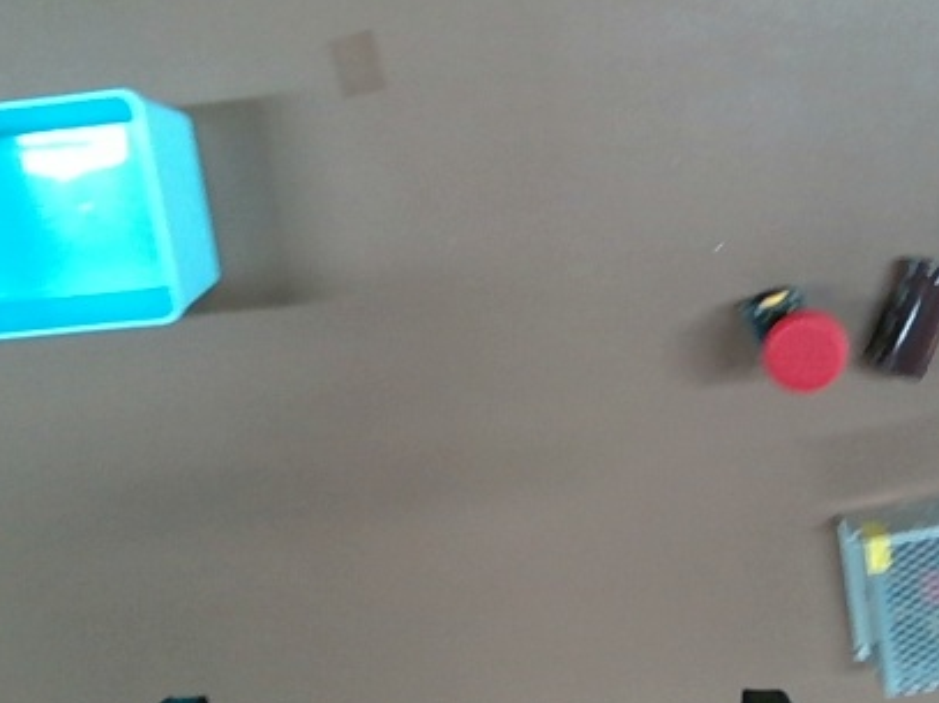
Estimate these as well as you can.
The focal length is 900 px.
How wide does the red button measure? -> 1.6 in.
How far off is the red button from whoever took this picture? -> 16.4 in.
